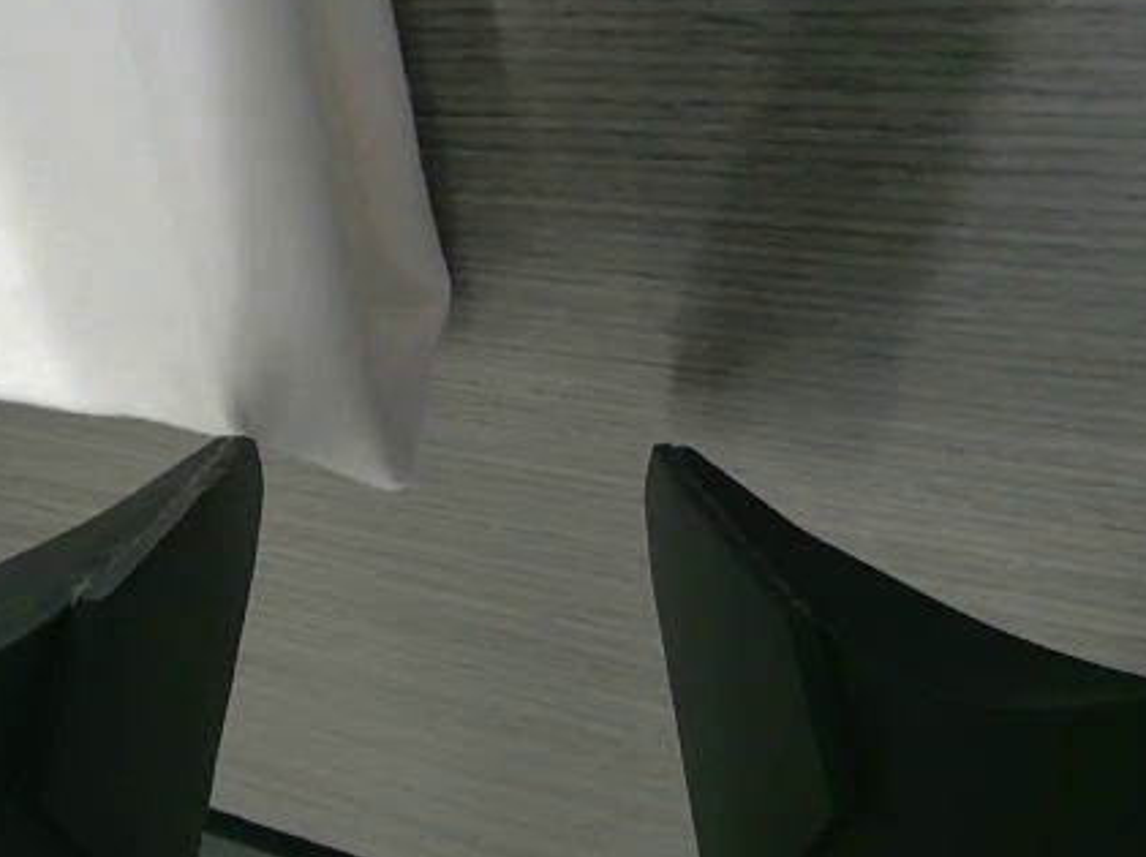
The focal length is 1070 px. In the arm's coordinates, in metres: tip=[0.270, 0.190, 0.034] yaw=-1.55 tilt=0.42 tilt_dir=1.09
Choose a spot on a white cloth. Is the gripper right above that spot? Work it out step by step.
White cloth: pixel (1, 91)
Going straight down, the gripper lands at: (498, 371)
Gap right in the picture ≈ -0.060 m
Gap up in the picture ≈ 0.046 m
Picture right, in the arm's axes = (cos(yaw), sin(yaw)) = (cos(-1.55), sin(-1.55)) = (0.021, -1.000)
Picture up, in the arm's axes = (-sin(yaw), cos(yaw)) = (1.000, 0.021)
Move = gap right × picture right + gap up × picture up = -0.060 × (0.021, -1.000) + 0.046 × (1.000, 0.021) = (0.045, 0.061) m
New position = tip + move = (0.270, 0.190) + (0.045, 0.061) = (0.315, 0.251) m
Length of the move = √(0.045² + 0.061²) = 0.076 m
Lined up (within 0.02 m)? 0.076 ≥ 0.02, so no
